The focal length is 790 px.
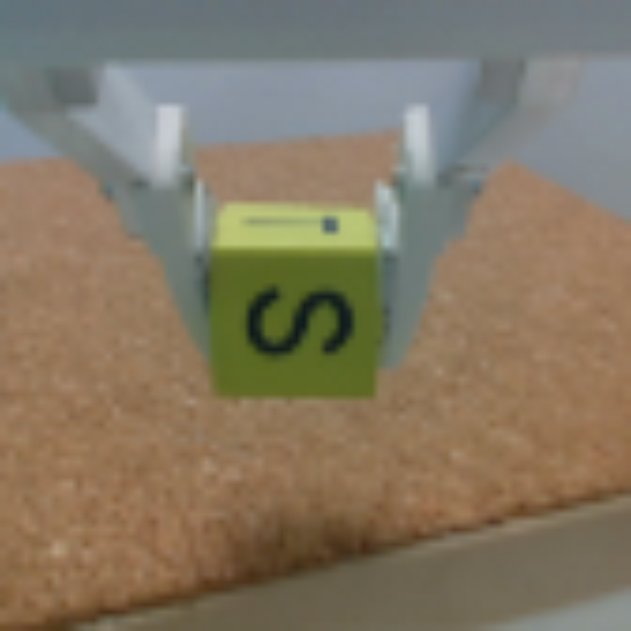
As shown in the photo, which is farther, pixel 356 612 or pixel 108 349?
pixel 108 349

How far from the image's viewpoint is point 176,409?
25.9 centimetres

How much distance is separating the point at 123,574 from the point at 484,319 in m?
0.176

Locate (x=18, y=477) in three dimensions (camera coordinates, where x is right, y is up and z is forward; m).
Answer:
(-0.088, -0.046, 0.230)

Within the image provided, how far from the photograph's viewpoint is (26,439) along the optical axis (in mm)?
245

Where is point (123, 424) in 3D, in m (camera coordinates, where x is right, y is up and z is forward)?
(-0.063, -0.034, 0.252)

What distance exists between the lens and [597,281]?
348 millimetres

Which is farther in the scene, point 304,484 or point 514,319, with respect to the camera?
point 514,319

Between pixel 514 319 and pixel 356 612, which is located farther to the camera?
pixel 514 319

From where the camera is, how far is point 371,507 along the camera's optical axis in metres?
0.218

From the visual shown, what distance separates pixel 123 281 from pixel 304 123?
2.127 feet

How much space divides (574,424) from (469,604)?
6.9 cm

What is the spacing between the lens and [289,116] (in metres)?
0.945

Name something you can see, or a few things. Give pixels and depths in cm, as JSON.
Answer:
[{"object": "yellow block", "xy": [296, 304], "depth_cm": 16.8}]

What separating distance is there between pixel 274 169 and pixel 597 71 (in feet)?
1.796

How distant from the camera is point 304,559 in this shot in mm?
202

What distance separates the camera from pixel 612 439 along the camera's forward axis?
0.805 feet

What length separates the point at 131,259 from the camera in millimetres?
369
